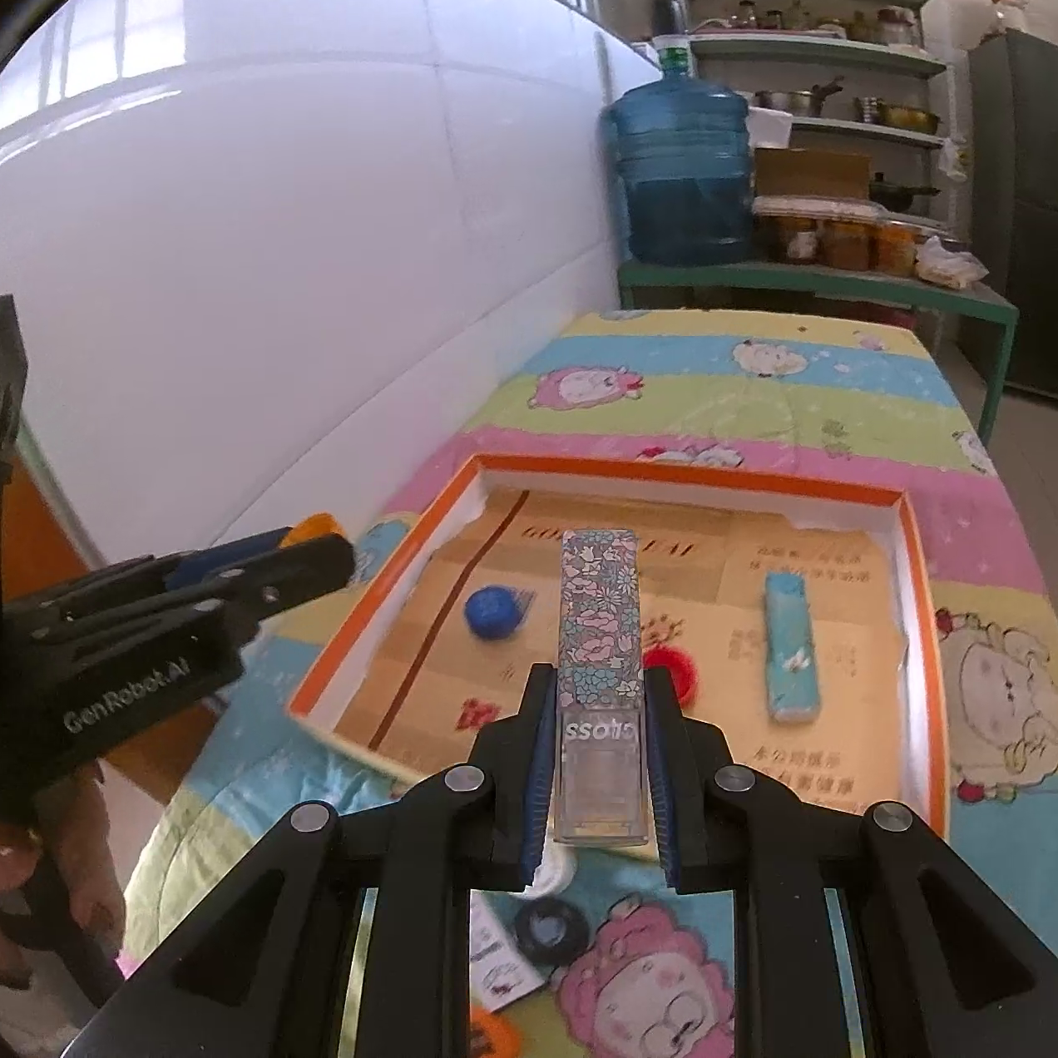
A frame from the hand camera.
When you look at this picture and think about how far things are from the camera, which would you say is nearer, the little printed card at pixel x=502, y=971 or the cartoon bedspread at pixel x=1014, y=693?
The little printed card.

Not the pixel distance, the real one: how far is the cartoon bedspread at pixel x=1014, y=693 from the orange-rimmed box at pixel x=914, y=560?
3.8 inches.

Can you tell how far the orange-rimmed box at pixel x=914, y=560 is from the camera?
9.7 inches.

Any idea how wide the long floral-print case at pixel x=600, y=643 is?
0.8 inches.

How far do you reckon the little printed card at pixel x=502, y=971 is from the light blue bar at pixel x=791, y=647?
7.6 inches.

